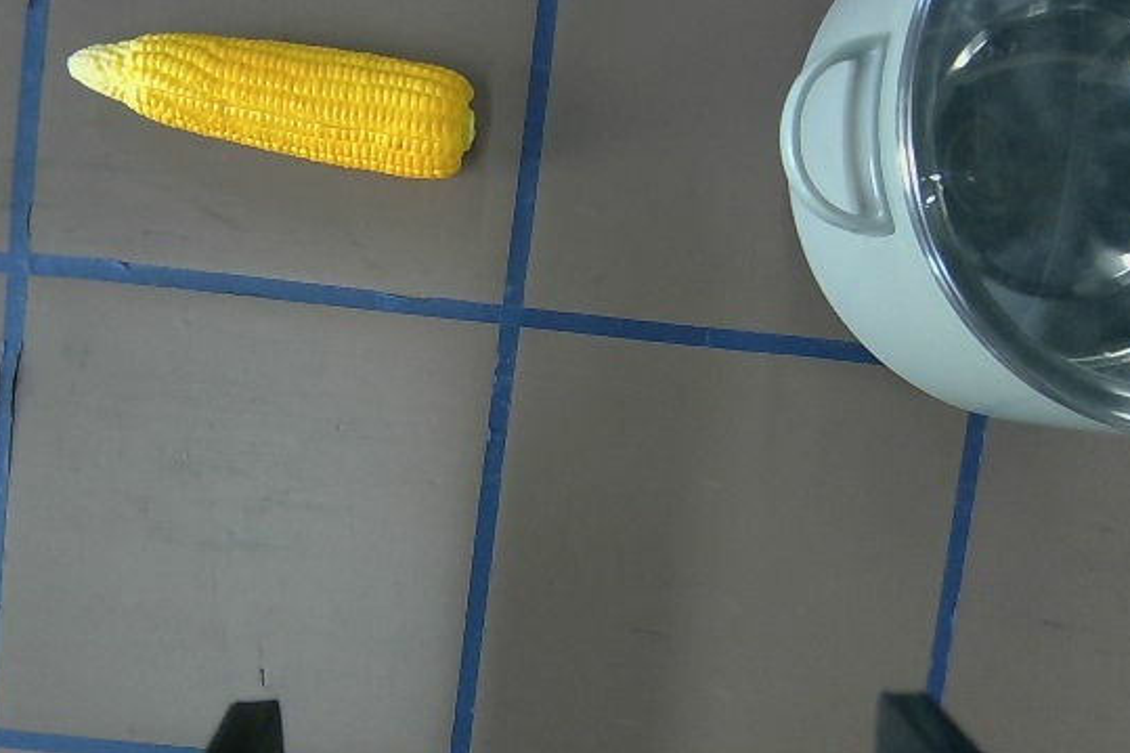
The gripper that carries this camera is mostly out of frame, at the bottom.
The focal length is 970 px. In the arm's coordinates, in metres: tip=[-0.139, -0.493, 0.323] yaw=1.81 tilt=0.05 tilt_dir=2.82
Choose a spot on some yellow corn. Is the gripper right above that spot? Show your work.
Yellow corn: pixel (315, 103)
Where the gripper would land: (503, 446)
Error right in the image ≈ -0.082 m
Error up in the image ≈ 0.159 m
Image right, in the arm's axes = (cos(yaw), sin(yaw)) = (cos(1.81), sin(1.81)) = (-0.237, 0.972)
Image up, in the arm's axes = (-sin(yaw), cos(yaw)) = (-0.972, -0.237)
Move = error right × image right + error up × image up = -0.082 × (-0.237, 0.972) + 0.159 × (-0.972, -0.237) = (-0.135, -0.117) m
Goal = tip + move = (-0.139, -0.493) + (-0.135, -0.117) = (-0.274, -0.610) m
Length of the move = √((-0.135)² + (-0.117)²) = 0.179 m
Lined up (within 0.02 m)? 0.179 ≥ 0.02, so no
